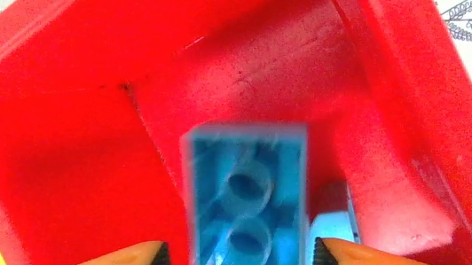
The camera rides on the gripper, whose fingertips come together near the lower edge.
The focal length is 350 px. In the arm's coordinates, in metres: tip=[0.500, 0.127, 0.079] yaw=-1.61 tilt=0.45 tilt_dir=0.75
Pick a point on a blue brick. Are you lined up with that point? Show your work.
Blue brick: pixel (247, 240)
Spot straight below the gripper: (242, 255)
Gap right in the image ≈ 0.003 m
Gap up in the image ≈ 0.007 m
Image right, in the arm's axes = (cos(yaw), sin(yaw)) = (cos(-1.61), sin(-1.61)) = (-0.039, -0.999)
Image up, in the arm's axes = (-sin(yaw), cos(yaw)) = (0.999, -0.039)
Move = gap right × image right + gap up × image up = 0.003 × (-0.039, -0.999) + 0.007 × (0.999, -0.039) = (0.007, -0.003) m
New position = tip + move = (0.500, 0.127) + (0.007, -0.003) = (0.507, 0.124) m
Distance to move = √(0.007² + (-0.003)²) = 0.008 m
Lined up (within 0.02 m)? 0.008 < 0.02, so yes
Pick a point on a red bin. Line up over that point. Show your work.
Red bin: pixel (67, 177)
Spot straight below the gripper: (242, 255)
Gap right in the image ≈ -0.061 m
Gap up in the image ≈ 0.017 m
Image right, in the arm's axes = (cos(yaw), sin(yaw)) = (cos(-1.61), sin(-1.61)) = (-0.039, -0.999)
Image up, in the arm's axes = (-sin(yaw), cos(yaw)) = (0.999, -0.039)
Move = gap right × image right + gap up × image up = -0.061 × (-0.039, -0.999) + 0.017 × (0.999, -0.039) = (0.019, 0.060) m
New position = tip + move = (0.500, 0.127) + (0.019, 0.060) = (0.519, 0.187) m
Distance to move = √(0.019² + 0.060²) = 0.063 m
Lined up before the move (within 0.02 m)? 0.063 ≥ 0.02, so no
